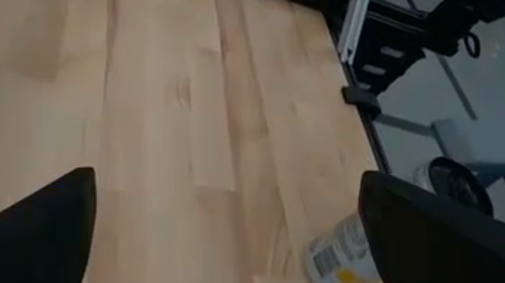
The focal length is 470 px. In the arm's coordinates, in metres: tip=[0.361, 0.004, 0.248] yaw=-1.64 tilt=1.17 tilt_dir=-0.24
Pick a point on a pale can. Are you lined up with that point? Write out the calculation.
Pale can: at (340, 262)
Where the gripper would land if lowered vertically: below the picture
Offset right in the picture ≈ 0.200 m
Offset up in the picture ≈ 0.123 m
Picture right, in the arm's axes = (cos(yaw), sin(yaw)) = (cos(-1.64), sin(-1.64)) = (-0.069, -0.998)
Picture up, in the arm's axes = (-sin(yaw), cos(yaw)) = (0.998, -0.069)
Move = offset right * picture right + offset up * picture up = 0.200 * (-0.069, -0.998) + 0.123 * (0.998, -0.069) = (0.109, -0.208) m
Goal = tip + move = (0.361, 0.004) + (0.109, -0.208) = (0.470, -0.204) m
Length of the move = sqrt(0.109^2 + (-0.208)^2) = 0.235 m
Lined up (within 0.02 m)? 0.235 >= 0.02, so no
